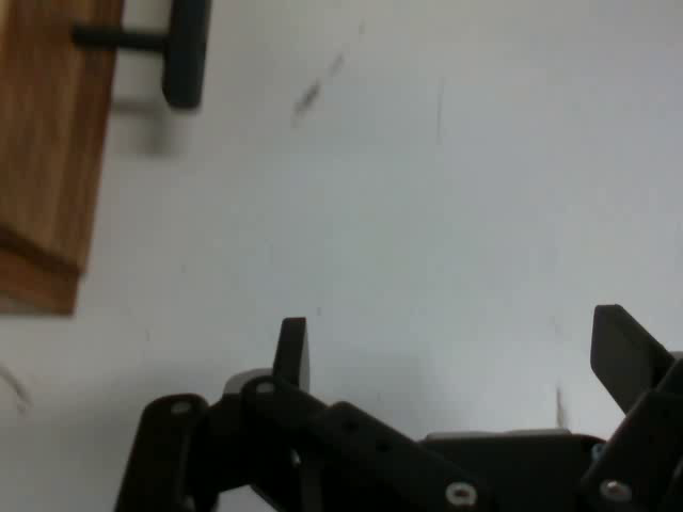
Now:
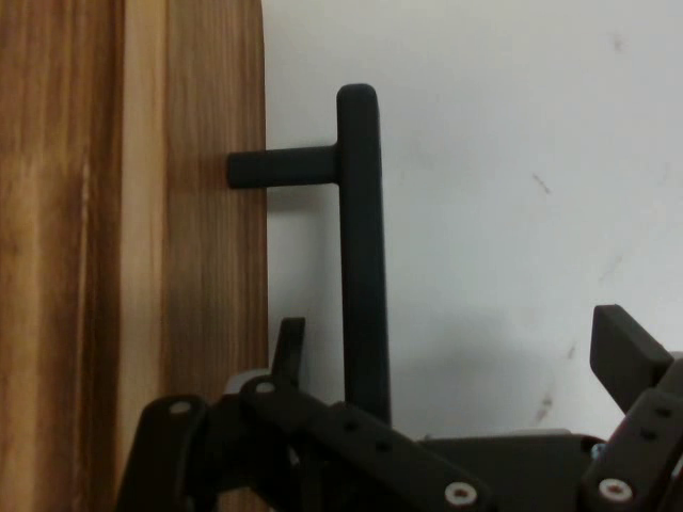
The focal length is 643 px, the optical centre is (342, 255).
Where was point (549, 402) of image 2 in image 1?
[341, 58]
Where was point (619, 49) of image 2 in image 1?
out of view
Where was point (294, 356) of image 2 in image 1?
on the gripper
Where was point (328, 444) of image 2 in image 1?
on the gripper
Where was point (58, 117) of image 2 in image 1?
out of view
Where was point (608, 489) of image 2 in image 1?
on the gripper
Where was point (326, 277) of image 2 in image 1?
out of view
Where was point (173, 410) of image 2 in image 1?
on the gripper
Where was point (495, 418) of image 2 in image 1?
[302, 65]
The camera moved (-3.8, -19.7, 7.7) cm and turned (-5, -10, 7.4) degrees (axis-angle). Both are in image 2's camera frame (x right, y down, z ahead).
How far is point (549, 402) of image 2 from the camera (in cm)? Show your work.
In image 1: (341, 58)
Lens distortion: small
With the camera's turn undone = (341, 58) rotated by (5, 10, -7.4) degrees = (425, -14)
Parallax in y = -14 - 402 = -416 px
Pixels from centre = -14 - 255 = -269 px
Depth = (focal length * move down - pixels from centre * move ahead) / parallax = (643 * (-19.7) - (-269) * 7.7) / (-416) = (-12667.1 - (-2071.3)) / (-416) = -10595.8 / (-416) = 25.5 cm
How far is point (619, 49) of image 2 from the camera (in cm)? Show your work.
In image 1: out of view, so can't triangulate
Estimated depth ≈ 27.6 cm
